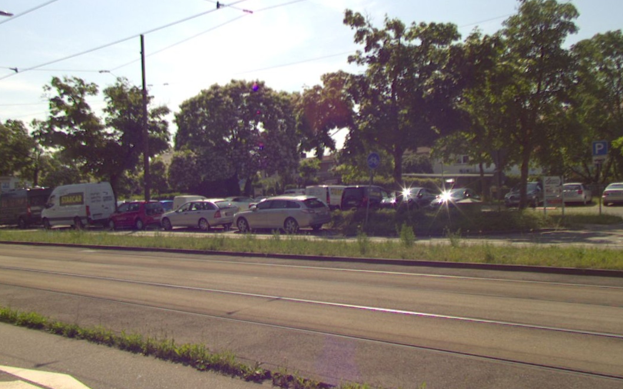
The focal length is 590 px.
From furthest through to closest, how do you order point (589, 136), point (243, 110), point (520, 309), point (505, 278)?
point (243, 110) > point (589, 136) > point (505, 278) > point (520, 309)

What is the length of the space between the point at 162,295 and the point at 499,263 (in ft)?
19.8

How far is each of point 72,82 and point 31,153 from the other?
28.6 feet

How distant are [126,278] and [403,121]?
15.7 metres

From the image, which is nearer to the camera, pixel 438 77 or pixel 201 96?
pixel 438 77

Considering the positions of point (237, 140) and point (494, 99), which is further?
point (237, 140)

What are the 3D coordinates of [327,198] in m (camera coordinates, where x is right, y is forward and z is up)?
(0.88, 34.10, -0.20)

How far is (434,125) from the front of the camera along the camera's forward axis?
81.0ft

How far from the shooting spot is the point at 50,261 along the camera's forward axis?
15808mm

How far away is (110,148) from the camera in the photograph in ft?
114

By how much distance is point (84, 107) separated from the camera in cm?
3720

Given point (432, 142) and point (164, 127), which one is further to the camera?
point (164, 127)

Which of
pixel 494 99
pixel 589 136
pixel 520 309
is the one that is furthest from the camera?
pixel 589 136

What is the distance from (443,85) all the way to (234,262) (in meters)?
12.6

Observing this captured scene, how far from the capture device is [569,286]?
29.7 ft

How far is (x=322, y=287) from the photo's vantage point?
9716mm

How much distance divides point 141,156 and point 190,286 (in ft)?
98.3

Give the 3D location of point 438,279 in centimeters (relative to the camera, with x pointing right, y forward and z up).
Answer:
(212, 1016, -141)

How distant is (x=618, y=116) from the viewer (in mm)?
48392

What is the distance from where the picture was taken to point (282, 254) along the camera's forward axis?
1393 cm

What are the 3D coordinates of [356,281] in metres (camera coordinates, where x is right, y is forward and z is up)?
(0.77, 10.34, -1.48)

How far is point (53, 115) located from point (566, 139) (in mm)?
30727

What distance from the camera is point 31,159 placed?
137 feet
